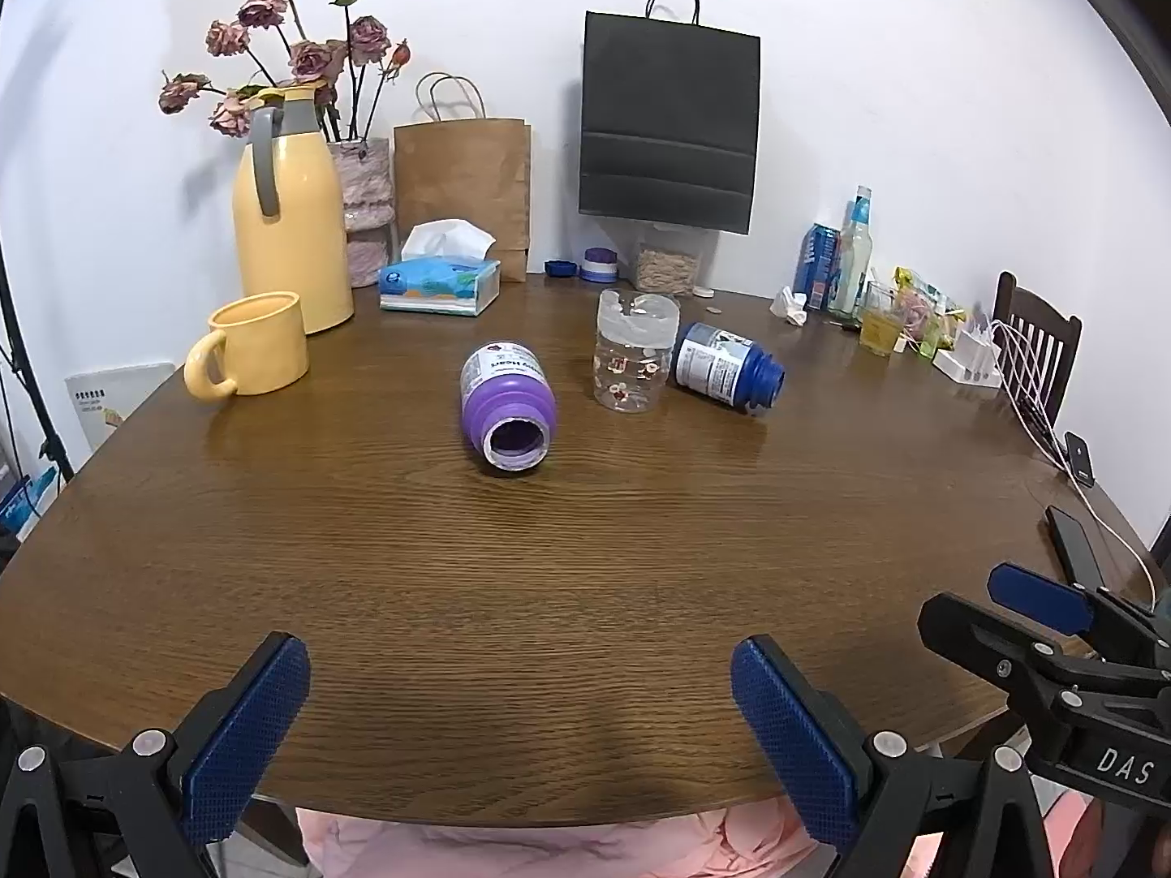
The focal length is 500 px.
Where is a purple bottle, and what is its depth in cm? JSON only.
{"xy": [510, 413], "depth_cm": 30.1}
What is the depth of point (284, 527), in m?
0.292
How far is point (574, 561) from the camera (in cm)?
27.8
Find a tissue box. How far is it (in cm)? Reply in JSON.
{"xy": [424, 285], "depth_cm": 56.8}
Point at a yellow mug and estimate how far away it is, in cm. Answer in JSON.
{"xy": [258, 336], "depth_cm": 39.5}
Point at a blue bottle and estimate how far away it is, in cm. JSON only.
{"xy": [713, 362], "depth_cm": 40.2}
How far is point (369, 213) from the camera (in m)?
0.631
